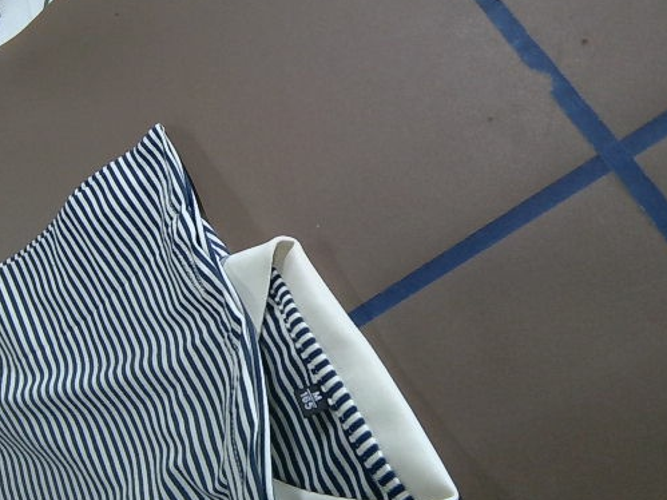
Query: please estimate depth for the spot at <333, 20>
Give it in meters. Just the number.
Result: 0.377
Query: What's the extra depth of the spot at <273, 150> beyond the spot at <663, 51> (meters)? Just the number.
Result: 0.092
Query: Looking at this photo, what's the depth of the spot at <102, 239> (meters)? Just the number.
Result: 0.405
